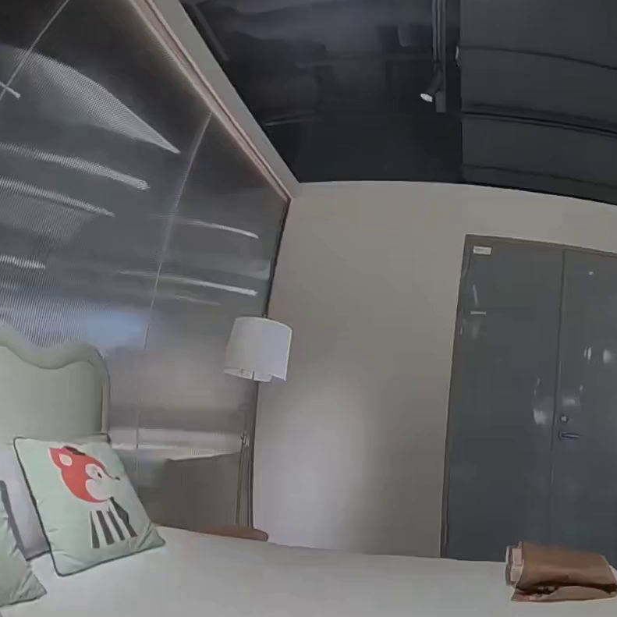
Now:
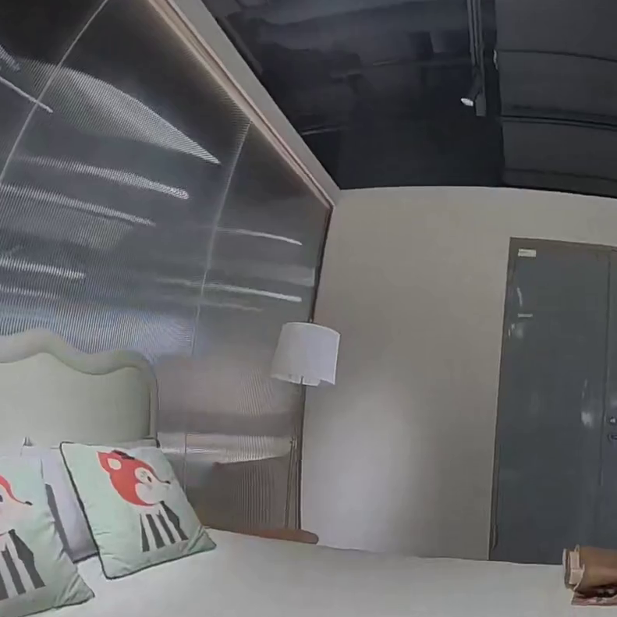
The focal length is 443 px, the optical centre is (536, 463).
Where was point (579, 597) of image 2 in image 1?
[519, 594]
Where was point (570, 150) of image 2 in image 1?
[529, 149]
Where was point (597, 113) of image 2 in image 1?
[557, 113]
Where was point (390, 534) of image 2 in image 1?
[340, 532]
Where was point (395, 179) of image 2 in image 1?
[354, 173]
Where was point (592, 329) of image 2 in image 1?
[545, 328]
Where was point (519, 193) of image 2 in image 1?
[477, 190]
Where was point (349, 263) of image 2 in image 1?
[304, 257]
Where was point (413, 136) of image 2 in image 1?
[374, 131]
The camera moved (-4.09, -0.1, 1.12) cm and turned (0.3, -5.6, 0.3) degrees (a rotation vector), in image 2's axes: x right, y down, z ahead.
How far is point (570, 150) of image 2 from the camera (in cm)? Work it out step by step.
Same point in image 1: (529, 149)
Lens distortion: too large to triangulate
Estimated depth ≈ 243.5 cm
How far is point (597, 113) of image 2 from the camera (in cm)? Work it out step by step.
Same point in image 1: (557, 113)
Lens distortion: too large to triangulate
Estimated depth ≈ 202.1 cm
